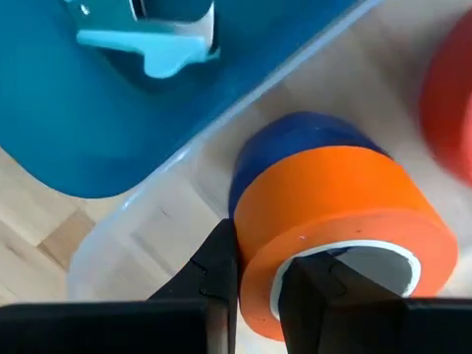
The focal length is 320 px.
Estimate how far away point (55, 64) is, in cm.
10.2
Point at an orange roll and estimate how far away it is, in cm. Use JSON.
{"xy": [335, 197], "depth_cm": 7.5}
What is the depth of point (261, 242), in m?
0.077
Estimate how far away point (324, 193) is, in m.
0.076
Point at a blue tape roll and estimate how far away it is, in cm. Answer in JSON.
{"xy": [307, 131], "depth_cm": 11.5}
